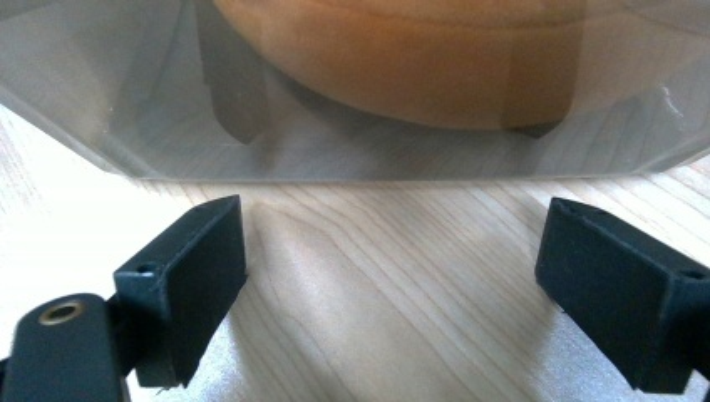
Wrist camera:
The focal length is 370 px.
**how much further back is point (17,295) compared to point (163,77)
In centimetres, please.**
3.0

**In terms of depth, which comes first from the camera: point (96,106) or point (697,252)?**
point (96,106)

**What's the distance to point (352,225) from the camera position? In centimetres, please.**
10.7

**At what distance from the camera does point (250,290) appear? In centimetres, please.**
9.9

